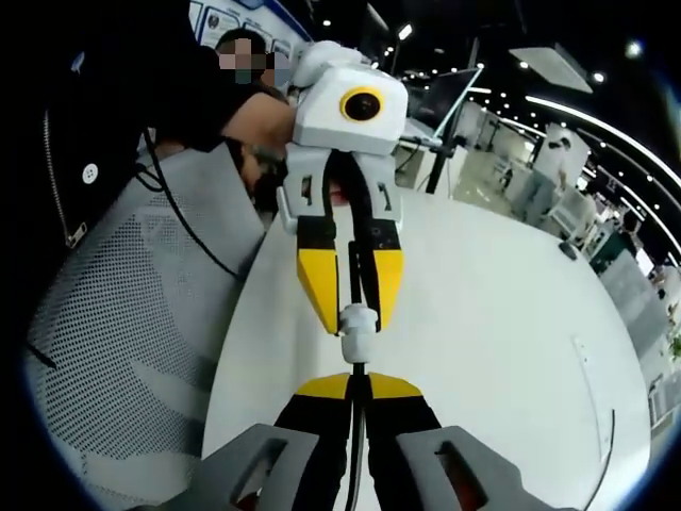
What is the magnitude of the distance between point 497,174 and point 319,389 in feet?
16.51

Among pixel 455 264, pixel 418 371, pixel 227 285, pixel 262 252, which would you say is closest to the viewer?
pixel 418 371

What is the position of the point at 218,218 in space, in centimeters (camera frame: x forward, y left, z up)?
(24.4, 16.3, 5.6)

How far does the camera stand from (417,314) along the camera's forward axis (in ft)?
0.89

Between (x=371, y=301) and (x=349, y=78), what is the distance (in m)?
0.14

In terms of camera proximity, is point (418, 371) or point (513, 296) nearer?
point (418, 371)

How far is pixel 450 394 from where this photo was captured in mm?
194

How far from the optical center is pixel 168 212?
16.8 centimetres

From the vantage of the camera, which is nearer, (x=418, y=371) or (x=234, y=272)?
(x=418, y=371)

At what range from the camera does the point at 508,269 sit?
0.38m

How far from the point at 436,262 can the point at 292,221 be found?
28.9cm

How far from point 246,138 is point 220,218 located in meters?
0.10

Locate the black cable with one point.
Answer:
(359, 375)

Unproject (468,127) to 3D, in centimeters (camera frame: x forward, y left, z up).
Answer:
(411.5, -286.5, 327.2)

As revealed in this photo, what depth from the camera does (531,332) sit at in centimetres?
26.9

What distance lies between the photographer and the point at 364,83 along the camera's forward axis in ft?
0.34

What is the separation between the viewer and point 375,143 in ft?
0.49

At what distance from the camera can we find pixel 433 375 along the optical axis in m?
0.21
